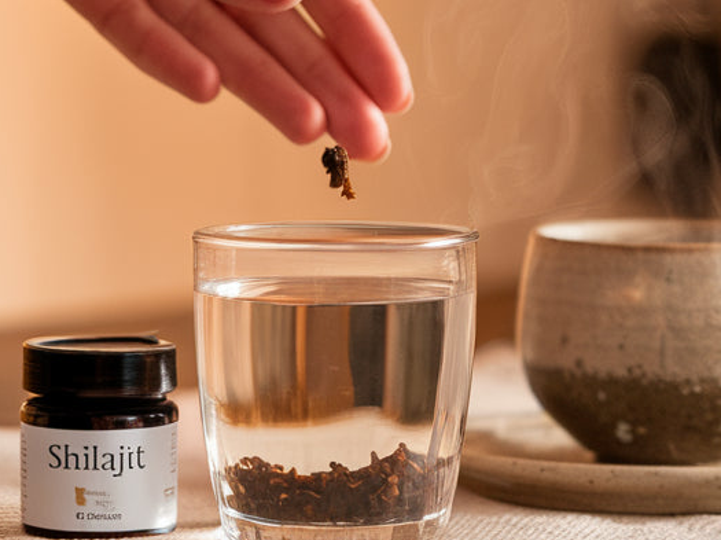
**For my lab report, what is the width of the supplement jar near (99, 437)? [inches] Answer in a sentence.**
I'd say 1.8 inches.

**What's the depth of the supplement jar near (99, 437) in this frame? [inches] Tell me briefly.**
Looks like 33.4 inches.

